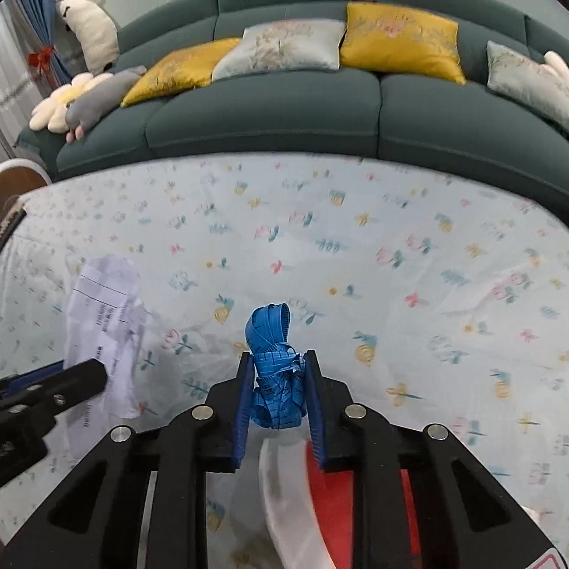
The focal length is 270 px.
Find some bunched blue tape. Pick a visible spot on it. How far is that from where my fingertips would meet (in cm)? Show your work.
Where the fingertips would meet: pixel (281, 369), depth ≈ 12.9 cm
Bunched blue tape: pixel (275, 372), depth ≈ 10.7 cm
Forward = object depth − fingertip depth = 10.7 − 12.9 = -2.2 cm
Right of the fingertips ≈ -0.2 cm
Down from the fingertips ≈ -0.5 cm
Total distance = √(forward² + right² + down²) = √((-2.2)² + (-0.2)² + (-0.5)²) = 2.3 cm
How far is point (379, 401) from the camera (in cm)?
13.4
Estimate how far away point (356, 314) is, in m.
0.164
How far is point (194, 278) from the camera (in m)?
0.200
